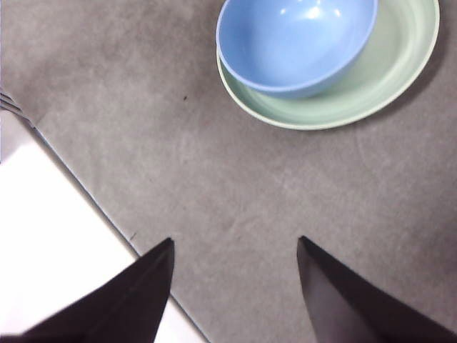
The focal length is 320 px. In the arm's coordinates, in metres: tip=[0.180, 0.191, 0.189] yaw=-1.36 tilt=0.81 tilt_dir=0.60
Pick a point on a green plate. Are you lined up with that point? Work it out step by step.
Green plate: pixel (395, 55)
Where the gripper would land if lowered straight down: (307, 273)
Offset right in the image ≈ 0.093 m
Offset up in the image ≈ 0.184 m
Image right, in the arm's axes = (cos(yaw), sin(yaw)) = (cos(-1.36), sin(-1.36)) = (0.209, -0.978)
Image up, in the arm's axes = (-sin(yaw), cos(yaw)) = (0.978, 0.209)
Move = offset right · image right + offset up · image up = 0.093 · (0.209, -0.978) + 0.184 · (0.978, 0.209) = (0.199, -0.052) m
Goal = tip + move = (0.180, 0.191) + (0.199, -0.052) = (0.379, 0.139) m
Length of the move = √(0.199² + (-0.052)²) = 0.206 m
Lined up (within 0.02 m)? 0.206 ≥ 0.02, so no
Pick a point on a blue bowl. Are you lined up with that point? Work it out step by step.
Blue bowl: pixel (286, 48)
Where the gripper would land if lowered straight down: (307, 273)
Offset right in the image ≈ -0.003 m
Offset up in the image ≈ 0.220 m
Image right, in the arm's axes = (cos(yaw), sin(yaw)) = (cos(-1.36), sin(-1.36)) = (0.209, -0.978)
Image up, in the arm's axes = (-sin(yaw), cos(yaw)) = (0.978, 0.209)
Move = offset right · image right + offset up · image up = -0.003 · (0.209, -0.978) + 0.220 · (0.978, 0.209) = (0.215, 0.049) m
Goal = tip + move = (0.180, 0.191) + (0.215, 0.049) = (0.395, 0.240) m
Length of the move = √(0.215² + 0.049²) = 0.221 m
Lined up (within 0.02 m)? 0.221 ≥ 0.02, so no
